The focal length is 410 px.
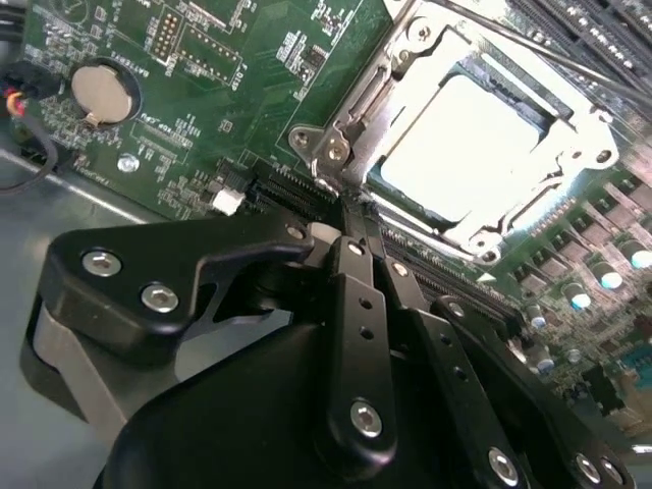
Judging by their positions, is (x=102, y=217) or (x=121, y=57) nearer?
(x=121, y=57)

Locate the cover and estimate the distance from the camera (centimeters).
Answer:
[406,70], 12.7 centimeters

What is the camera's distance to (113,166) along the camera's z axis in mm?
159

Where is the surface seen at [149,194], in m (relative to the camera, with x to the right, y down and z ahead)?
(-0.072, -0.020, 0.166)

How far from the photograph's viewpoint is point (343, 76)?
0.135 m

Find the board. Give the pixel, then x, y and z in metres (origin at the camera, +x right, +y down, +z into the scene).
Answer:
(204,60), at (-0.040, -0.061, 0.134)

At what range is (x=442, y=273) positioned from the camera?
179mm

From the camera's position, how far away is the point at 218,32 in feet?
0.423

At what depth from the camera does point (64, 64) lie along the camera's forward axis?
138mm

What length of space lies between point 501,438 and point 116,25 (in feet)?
0.511

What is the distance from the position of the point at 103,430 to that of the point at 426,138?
121 mm

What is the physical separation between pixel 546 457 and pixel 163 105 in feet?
0.498

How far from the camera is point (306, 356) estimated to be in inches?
3.13

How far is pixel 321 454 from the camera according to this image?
61 mm

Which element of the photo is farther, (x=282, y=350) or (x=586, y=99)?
(x=586, y=99)

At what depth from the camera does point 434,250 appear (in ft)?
0.566

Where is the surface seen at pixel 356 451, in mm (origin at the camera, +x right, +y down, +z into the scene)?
(5, 30, 58)

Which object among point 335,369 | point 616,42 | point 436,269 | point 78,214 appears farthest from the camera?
point 436,269

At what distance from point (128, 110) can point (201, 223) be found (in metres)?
0.073
